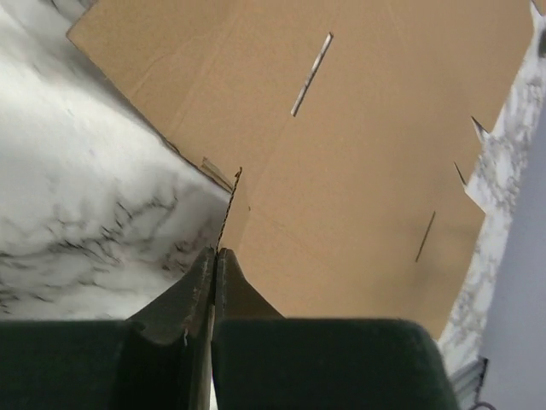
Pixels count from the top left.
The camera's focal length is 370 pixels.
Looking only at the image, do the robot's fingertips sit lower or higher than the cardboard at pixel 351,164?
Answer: The robot's fingertips are lower in the image.
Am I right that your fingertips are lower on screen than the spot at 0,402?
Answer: No.
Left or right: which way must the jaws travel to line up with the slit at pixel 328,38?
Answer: The slit at pixel 328,38? right.
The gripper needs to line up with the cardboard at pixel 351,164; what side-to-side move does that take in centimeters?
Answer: That's 9.2 centimeters right.
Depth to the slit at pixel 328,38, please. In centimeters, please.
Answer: 22.8 centimeters, roughly.
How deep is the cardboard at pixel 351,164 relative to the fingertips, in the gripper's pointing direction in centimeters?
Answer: Approx. 11.5 centimeters.
